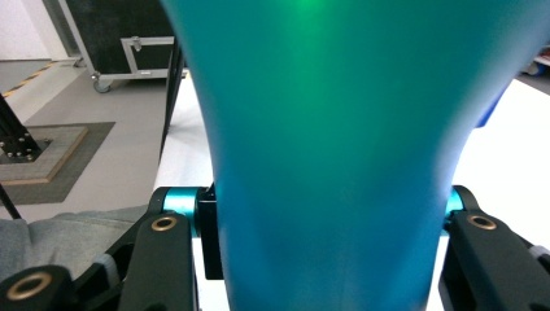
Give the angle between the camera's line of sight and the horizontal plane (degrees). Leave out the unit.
39
